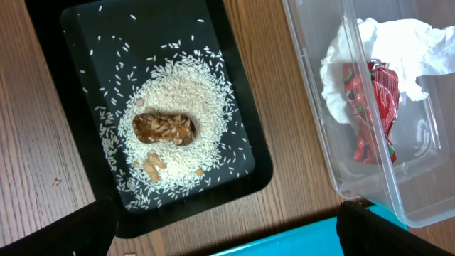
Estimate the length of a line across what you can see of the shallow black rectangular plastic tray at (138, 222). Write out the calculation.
Actual size ≈ 19.0 cm
Opposite edges: (68, 122), (240, 61)
Size in pixels = √((240 − 68)² + (122 − 61)²) = 182 px
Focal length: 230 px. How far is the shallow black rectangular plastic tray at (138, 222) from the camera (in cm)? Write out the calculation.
Depth = focal length × actual size ÷ size in pixels = 230 × 19.0 ÷ 182 = 24.0 cm
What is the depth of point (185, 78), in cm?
27.8
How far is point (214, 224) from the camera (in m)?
0.29
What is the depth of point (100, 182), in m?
0.24
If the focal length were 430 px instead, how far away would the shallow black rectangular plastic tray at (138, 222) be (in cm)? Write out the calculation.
Depth = focal length × actual size ÷ size in pixels = 430 × 19.0 ÷ 182 = 44.9 cm
